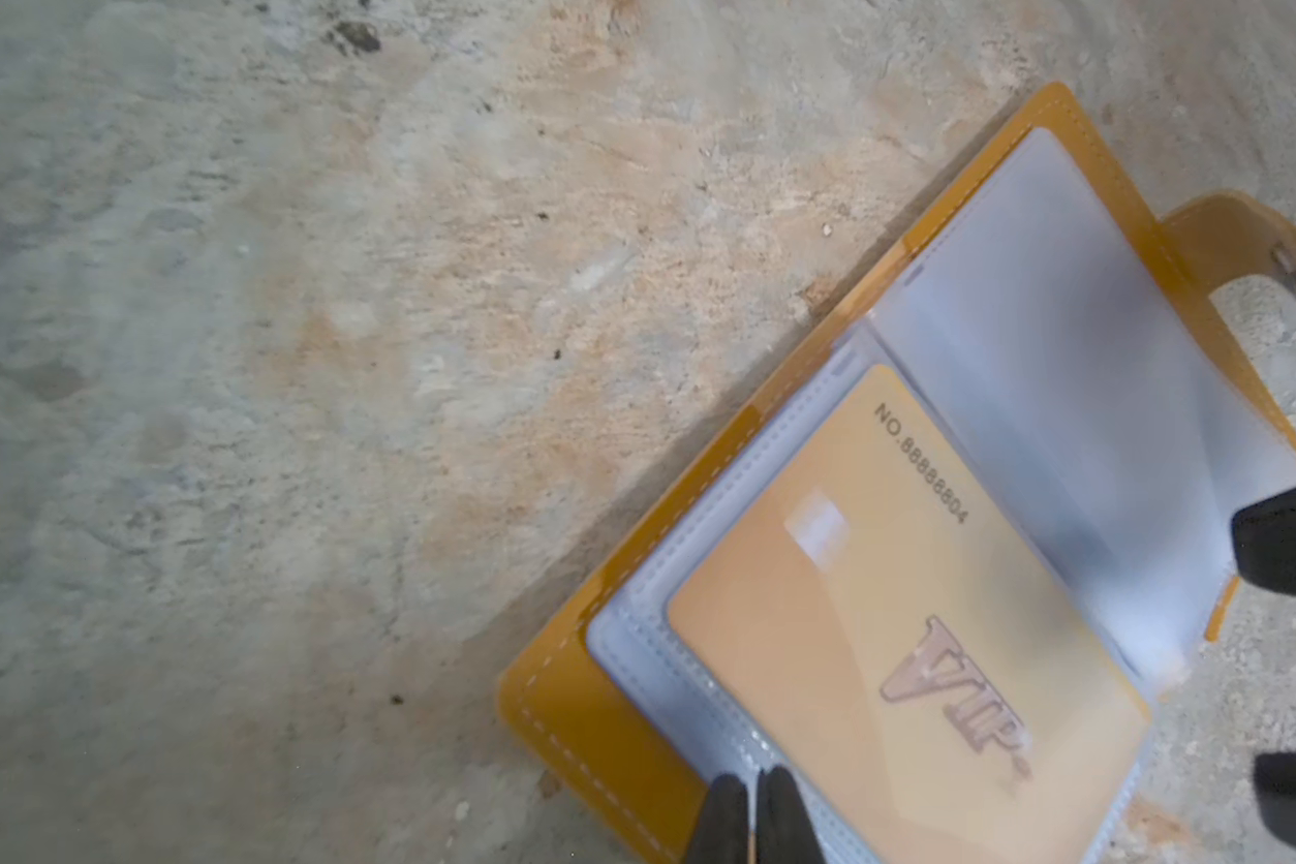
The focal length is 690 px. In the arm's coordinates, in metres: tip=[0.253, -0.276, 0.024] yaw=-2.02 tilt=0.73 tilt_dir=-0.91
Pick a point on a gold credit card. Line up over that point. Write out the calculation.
Gold credit card: pixel (891, 630)
Where the gripper would land: (697, 768)
Offset right in the picture ≈ 0.029 m
Offset up in the picture ≈ 0.020 m
Picture right, in the arm's axes = (cos(yaw), sin(yaw)) = (cos(-2.02), sin(-2.02)) = (-0.434, -0.901)
Picture up, in the arm's axes = (-sin(yaw), cos(yaw)) = (0.901, -0.434)
Move = offset right · picture right + offset up · picture up = 0.029 · (-0.434, -0.901) + 0.020 · (0.901, -0.434) = (0.005, -0.035) m
New position = tip + move = (0.253, -0.276) + (0.005, -0.035) = (0.258, -0.311) m
Distance to move = √(0.005² + (-0.035)²) = 0.035 m
Lined up to begin with (within 0.02 m)? 0.035 ≥ 0.02, so no
